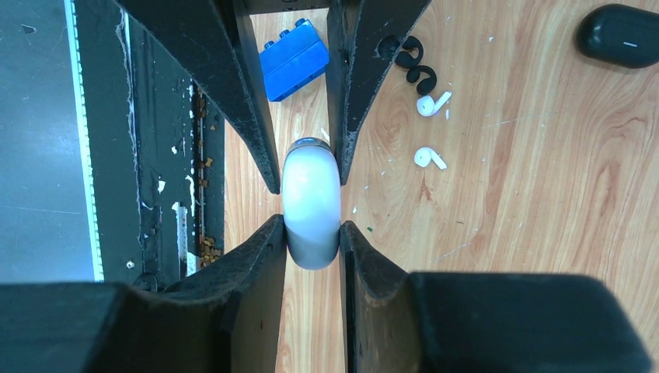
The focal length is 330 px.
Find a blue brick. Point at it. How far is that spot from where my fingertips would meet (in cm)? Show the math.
Where the fingertips would meet: pixel (312, 225), depth ≈ 14.9 cm
Blue brick: pixel (294, 57), depth ≈ 27.6 cm
Ahead = object depth - fingertip depth = 27.6 - 14.9 = 12.7 cm
Right of the fingertips ≈ -2.1 cm
Down from the fingertips ≈ -12.3 cm
Straight-line distance = sqrt(ahead^2 + right^2 + down^2) = sqrt(12.7^2 + (-2.1)^2 + (-12.3)^2) = 17.8 cm
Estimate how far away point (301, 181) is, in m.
0.121
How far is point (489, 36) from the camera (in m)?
0.282
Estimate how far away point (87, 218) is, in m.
0.378
